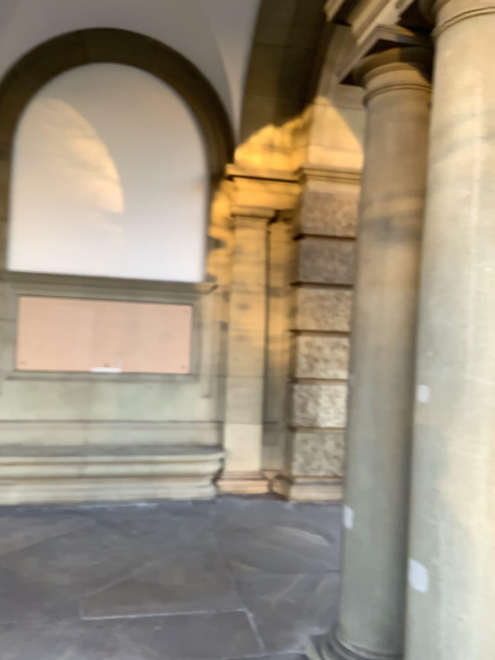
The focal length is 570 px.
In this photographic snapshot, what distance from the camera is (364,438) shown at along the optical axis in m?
2.74

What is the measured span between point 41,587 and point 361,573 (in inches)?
84.7

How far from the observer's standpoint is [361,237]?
282 centimetres

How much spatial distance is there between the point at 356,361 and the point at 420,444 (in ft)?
2.36

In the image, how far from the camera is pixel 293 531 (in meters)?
4.95

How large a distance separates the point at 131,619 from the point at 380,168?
112 inches

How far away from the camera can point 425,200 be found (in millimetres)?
2189

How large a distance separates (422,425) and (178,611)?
214 centimetres

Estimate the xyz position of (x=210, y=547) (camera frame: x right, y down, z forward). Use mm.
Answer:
(-284, 1692, 4457)

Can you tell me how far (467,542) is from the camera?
2024 mm

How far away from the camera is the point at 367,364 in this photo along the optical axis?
2747 mm

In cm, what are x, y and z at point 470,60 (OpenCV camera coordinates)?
(82, -99, 209)

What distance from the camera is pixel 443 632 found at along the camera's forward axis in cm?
204

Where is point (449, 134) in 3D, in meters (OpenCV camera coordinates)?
(0.75, -0.73, 2.13)

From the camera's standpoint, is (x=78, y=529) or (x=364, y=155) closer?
(x=364, y=155)

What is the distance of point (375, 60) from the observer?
111 inches

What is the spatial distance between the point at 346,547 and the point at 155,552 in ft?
6.61

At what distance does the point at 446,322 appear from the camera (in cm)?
209

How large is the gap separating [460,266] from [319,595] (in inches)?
101
